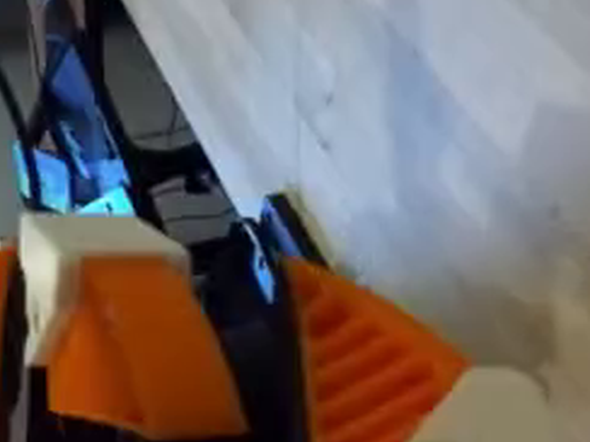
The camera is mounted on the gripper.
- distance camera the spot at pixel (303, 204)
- About 49.8 cm
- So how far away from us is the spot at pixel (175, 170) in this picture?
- About 84.4 cm
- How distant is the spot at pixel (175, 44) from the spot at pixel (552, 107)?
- About 41.8 cm
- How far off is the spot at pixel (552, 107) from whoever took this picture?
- About 29.4 cm
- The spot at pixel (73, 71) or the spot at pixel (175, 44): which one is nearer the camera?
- The spot at pixel (175, 44)
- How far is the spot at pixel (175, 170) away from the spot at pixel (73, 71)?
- About 16.6 cm
